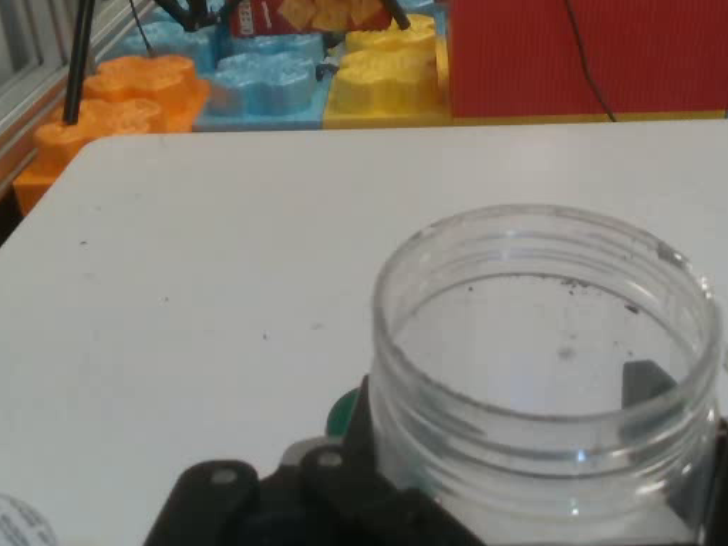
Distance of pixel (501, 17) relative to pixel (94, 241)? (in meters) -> Around 0.504 meters
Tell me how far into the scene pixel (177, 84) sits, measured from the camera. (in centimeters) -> Around 97.5 centimeters
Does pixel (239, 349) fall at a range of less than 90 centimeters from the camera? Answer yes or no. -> Yes
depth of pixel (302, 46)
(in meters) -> Around 1.059 meters
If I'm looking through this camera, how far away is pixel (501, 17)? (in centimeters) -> Around 87.5 centimeters
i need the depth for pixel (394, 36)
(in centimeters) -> Around 107.0 centimeters
